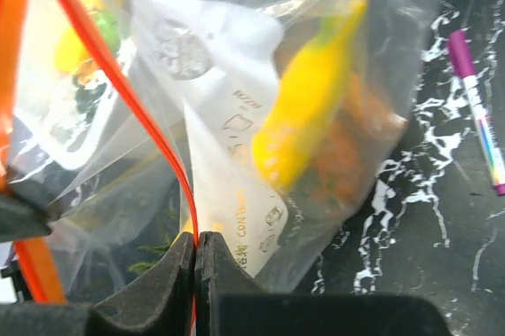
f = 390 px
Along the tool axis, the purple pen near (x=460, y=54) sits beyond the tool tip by 208 mm.
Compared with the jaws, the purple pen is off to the right.
